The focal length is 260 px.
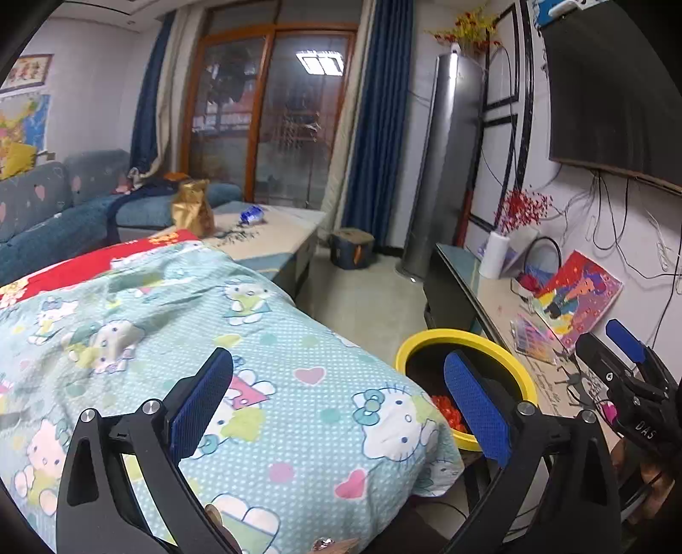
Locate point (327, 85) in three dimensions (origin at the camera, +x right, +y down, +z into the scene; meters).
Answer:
(-0.109, -1.794, 1.938)

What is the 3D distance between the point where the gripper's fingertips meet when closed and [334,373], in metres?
0.165

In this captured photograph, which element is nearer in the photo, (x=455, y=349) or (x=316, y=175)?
(x=455, y=349)

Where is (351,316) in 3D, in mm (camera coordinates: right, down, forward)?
(67, 200, 1404)

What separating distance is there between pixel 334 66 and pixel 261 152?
43.89 inches

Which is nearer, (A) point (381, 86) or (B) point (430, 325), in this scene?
(B) point (430, 325)

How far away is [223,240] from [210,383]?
1.052 meters

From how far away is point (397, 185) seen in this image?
6.729ft

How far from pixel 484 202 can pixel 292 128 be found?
5.879 feet

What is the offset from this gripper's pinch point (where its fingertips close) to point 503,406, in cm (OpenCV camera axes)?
(5.4, 0.7, -6.5)

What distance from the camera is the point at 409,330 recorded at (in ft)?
4.441

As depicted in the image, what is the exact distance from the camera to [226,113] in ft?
6.793

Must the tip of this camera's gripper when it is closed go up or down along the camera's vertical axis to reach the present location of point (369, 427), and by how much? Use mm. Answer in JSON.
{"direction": "down", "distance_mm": 103}

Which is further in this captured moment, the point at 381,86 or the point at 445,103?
the point at 381,86

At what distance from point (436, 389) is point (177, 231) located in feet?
2.524

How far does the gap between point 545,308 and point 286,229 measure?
1.181 m

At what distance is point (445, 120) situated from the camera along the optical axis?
56.81 inches

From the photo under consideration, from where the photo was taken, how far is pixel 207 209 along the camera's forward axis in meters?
0.998

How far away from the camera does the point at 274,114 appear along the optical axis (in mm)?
2084

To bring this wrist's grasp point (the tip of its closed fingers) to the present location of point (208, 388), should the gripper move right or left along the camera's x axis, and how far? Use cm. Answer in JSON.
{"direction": "left", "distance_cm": 4.8}

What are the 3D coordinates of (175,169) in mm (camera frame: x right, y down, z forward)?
(-1694, -1146, 2159)

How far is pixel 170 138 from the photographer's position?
197.8 centimetres

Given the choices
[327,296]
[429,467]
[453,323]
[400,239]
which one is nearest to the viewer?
[429,467]

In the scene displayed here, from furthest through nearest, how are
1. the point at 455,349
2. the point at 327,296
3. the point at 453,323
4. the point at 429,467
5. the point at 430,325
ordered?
the point at 327,296
the point at 430,325
the point at 453,323
the point at 455,349
the point at 429,467

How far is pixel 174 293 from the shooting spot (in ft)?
1.073

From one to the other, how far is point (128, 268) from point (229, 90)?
2534mm

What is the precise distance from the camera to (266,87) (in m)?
1.933
